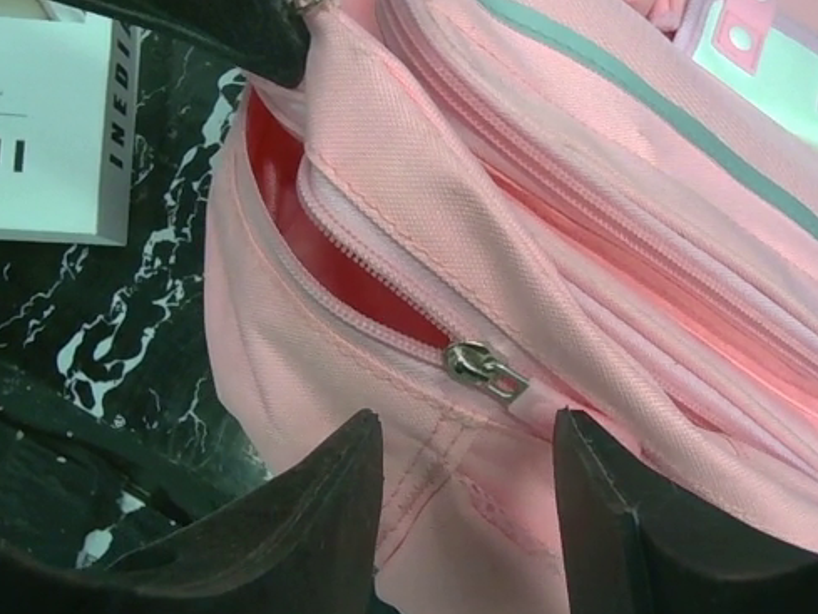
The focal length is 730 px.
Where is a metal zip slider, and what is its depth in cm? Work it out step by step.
Location: (484, 365)
Edge pixels: (445, 348), (524, 391)
Size in pixels = √((524 - 445)² + (391 - 348)²) = 90 px
Real size ≈ 2.0 cm
Distance = focal length × real size / size in pixels = 730 × 2.0 / 90 = 16.2 cm
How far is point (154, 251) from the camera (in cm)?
41.5
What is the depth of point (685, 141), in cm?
21.8
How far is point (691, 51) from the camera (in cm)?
30.4
